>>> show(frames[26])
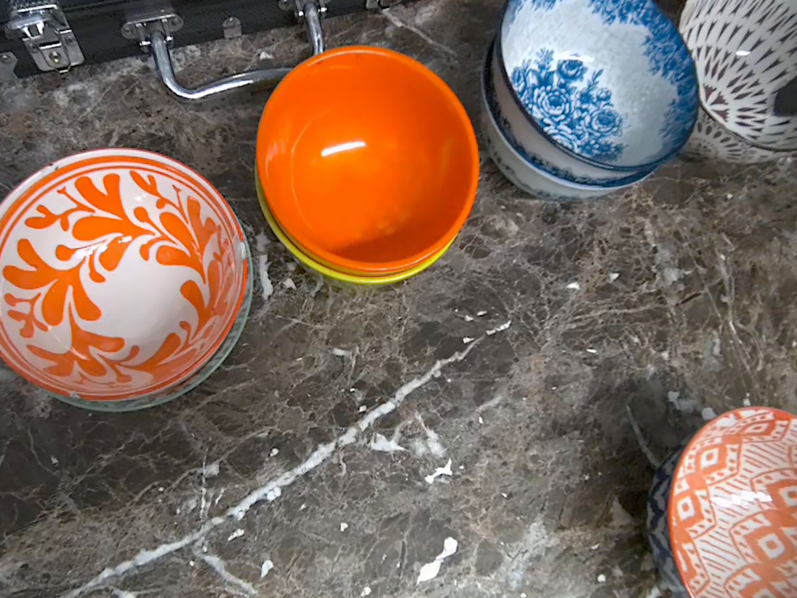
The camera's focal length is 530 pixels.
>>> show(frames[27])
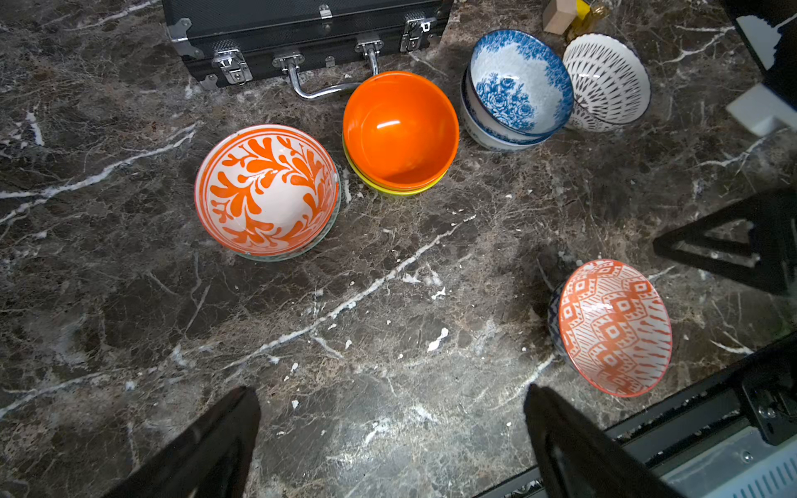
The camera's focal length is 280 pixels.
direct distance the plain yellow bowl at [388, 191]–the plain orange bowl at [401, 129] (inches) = 3.1
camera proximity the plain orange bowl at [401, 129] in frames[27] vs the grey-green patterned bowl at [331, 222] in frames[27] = grey-green patterned bowl
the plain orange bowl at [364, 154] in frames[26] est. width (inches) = 4.3
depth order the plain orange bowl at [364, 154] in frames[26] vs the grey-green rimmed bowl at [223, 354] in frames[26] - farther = plain orange bowl
